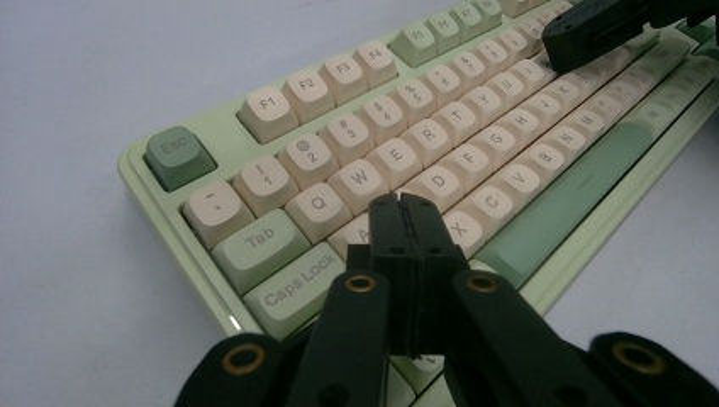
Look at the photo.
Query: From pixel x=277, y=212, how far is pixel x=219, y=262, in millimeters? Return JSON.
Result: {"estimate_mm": 24}
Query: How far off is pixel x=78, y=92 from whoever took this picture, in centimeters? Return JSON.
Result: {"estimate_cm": 18.8}
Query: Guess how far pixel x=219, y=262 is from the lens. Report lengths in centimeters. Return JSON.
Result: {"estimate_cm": 11.7}
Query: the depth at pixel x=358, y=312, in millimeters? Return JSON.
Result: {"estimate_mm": 61}
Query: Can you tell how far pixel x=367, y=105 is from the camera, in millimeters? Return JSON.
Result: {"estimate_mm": 152}
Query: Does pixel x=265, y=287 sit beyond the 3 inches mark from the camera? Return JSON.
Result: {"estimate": true}
